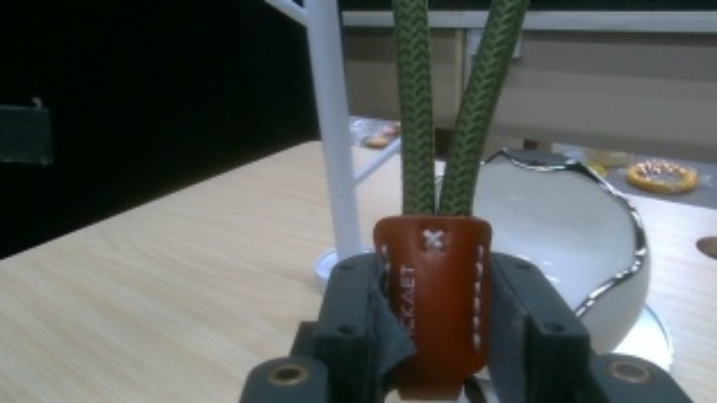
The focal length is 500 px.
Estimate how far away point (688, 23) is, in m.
1.239
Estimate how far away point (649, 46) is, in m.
1.333
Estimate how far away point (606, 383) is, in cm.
6.4
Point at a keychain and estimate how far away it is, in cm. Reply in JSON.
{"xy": [433, 301], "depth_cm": 8.0}
